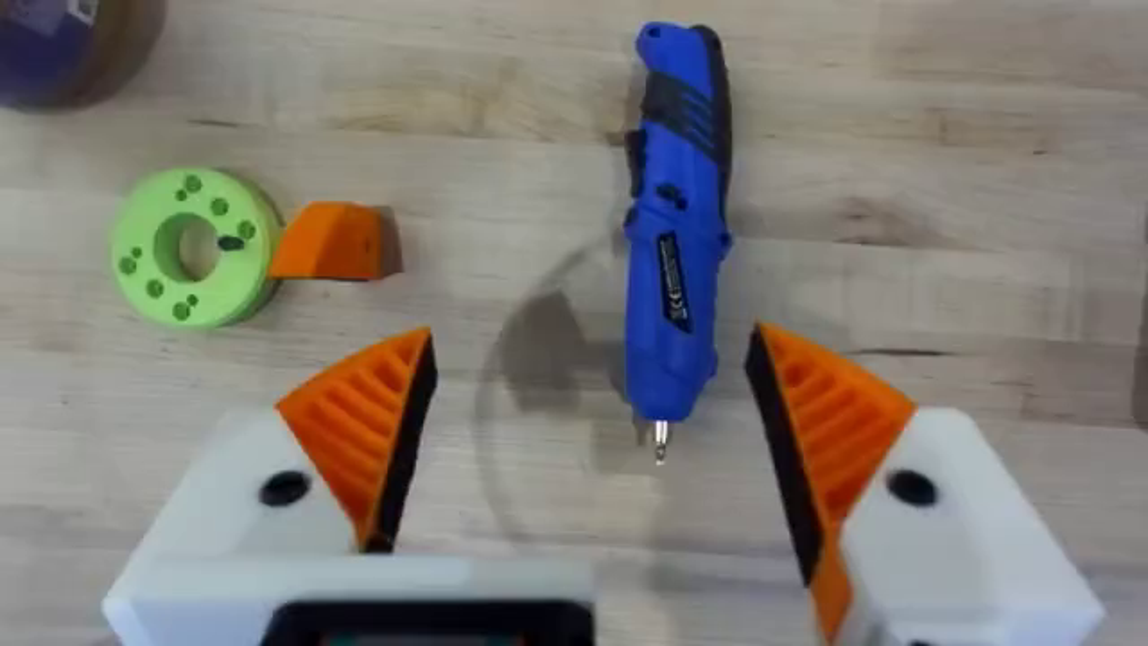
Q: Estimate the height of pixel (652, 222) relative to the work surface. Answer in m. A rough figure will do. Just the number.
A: 0.04
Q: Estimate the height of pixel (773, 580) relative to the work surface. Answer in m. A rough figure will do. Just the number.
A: 0.00
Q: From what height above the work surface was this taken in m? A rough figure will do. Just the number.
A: 0.37
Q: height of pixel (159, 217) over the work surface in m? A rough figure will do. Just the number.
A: 0.02
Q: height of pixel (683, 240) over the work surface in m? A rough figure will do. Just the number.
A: 0.04
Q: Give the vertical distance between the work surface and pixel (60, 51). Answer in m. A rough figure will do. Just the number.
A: 0.04
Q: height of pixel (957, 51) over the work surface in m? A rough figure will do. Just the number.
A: 0.00
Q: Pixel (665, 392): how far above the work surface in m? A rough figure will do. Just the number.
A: 0.04
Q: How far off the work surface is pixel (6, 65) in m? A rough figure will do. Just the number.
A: 0.06
